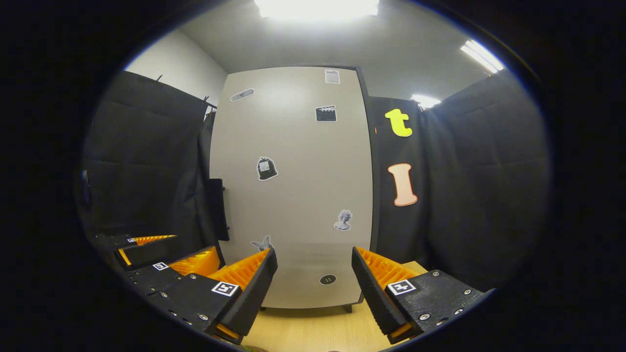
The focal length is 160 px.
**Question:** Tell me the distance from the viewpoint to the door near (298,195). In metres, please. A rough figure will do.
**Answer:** Maybe 0.33 m.

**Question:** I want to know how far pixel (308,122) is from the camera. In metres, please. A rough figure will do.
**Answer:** Depth: 0.33 m.

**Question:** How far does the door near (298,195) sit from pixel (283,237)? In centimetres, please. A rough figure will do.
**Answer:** approx 11 cm

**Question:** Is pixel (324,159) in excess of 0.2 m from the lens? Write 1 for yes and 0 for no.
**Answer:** 1

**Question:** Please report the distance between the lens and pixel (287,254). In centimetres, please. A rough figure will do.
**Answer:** It's about 32 cm away.

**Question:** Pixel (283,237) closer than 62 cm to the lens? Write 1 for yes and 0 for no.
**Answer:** 1

